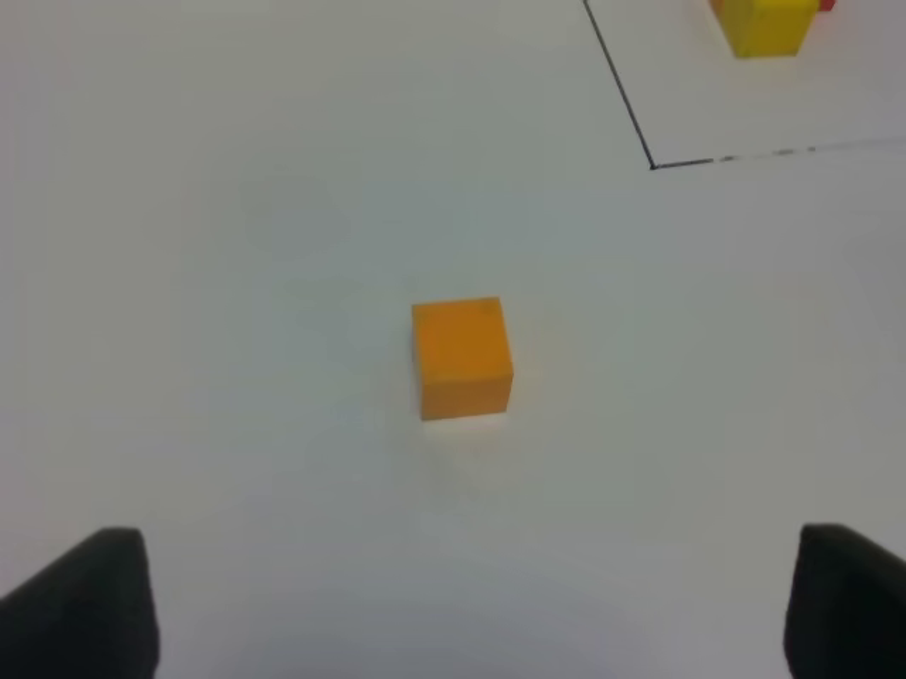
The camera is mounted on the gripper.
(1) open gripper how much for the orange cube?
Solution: Approximately 39 mm
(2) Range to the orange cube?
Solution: Approximately 360 mm
